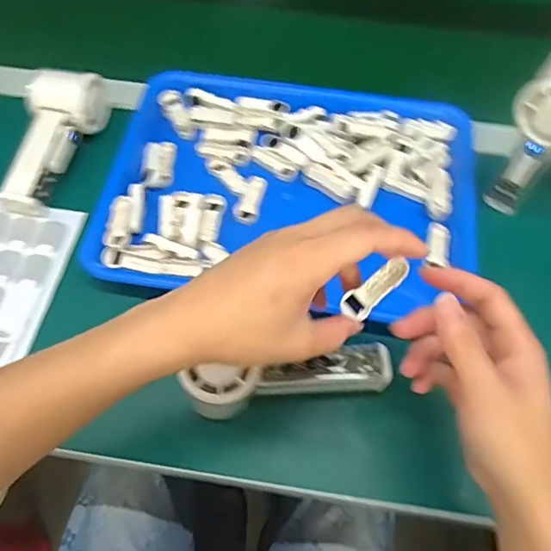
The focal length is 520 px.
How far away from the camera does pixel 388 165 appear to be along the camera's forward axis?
0.497 meters

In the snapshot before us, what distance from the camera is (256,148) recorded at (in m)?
0.515

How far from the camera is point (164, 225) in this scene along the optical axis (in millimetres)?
465

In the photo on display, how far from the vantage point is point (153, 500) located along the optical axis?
0.524 m

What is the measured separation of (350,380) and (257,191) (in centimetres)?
20.4

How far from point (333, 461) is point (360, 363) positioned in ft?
0.330

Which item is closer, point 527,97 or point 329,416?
point 527,97

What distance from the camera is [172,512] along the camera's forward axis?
21.09 inches

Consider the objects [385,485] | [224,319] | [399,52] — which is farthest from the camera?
[399,52]

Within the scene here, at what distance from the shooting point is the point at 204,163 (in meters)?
0.512

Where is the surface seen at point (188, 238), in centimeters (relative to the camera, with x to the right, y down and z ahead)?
(-7.8, -3.3, 46.2)

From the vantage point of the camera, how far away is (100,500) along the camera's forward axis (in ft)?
1.749

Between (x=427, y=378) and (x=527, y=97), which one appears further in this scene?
(x=527, y=97)

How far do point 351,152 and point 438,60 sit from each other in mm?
356

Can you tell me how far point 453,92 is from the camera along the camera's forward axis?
0.752 m

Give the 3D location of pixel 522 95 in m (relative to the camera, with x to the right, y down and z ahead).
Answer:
(0.187, -0.136, 0.393)

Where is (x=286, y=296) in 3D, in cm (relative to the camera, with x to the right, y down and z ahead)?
(0.6, 1.1, 27.1)

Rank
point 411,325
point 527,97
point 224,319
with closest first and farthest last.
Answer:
1. point 224,319
2. point 411,325
3. point 527,97

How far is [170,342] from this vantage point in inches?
10.64

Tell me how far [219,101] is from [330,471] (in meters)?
0.376

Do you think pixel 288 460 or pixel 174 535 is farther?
pixel 174 535

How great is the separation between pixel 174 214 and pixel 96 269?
86mm

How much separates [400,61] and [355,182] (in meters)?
0.379
